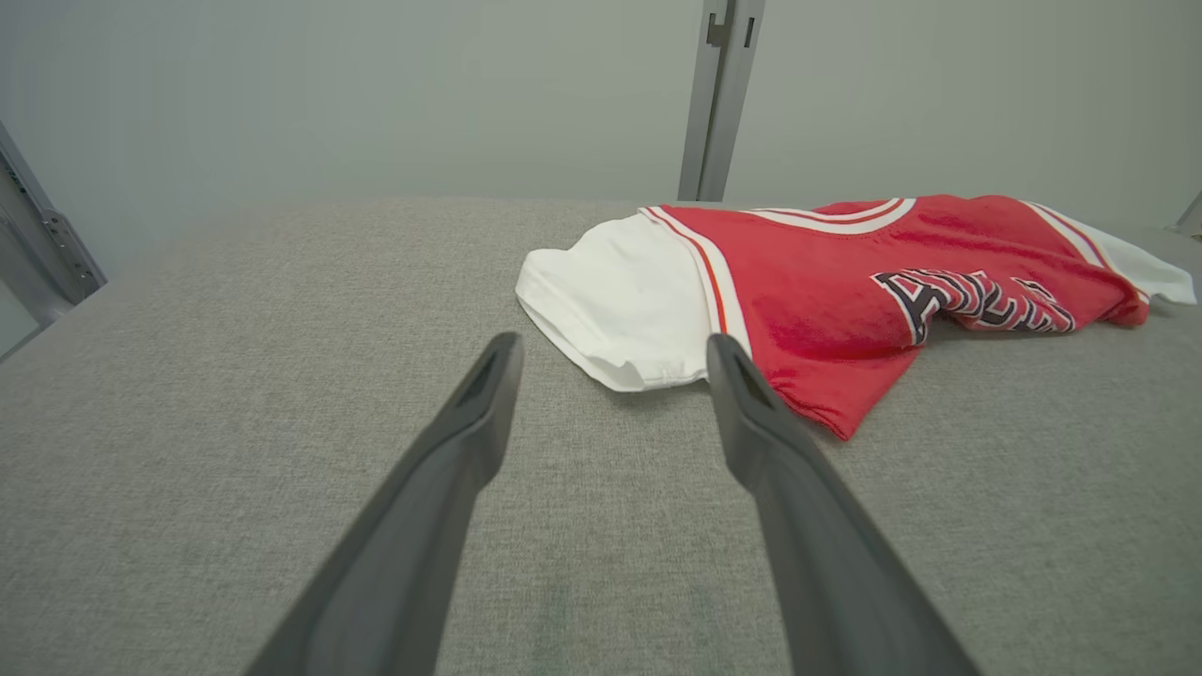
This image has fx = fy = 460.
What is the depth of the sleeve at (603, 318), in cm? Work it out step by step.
Physical size ≈ 8.7 cm
Edge pixels: (550, 339), (700, 282)
Size in the image = √((700 - 550)² + (339 - 282)²) = 160 px
Depth = focal length × physical size / size in the image = 460 × 8.7 / 160 = 25.0 cm
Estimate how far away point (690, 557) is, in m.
0.166
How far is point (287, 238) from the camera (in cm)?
34.2
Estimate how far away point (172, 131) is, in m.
0.609
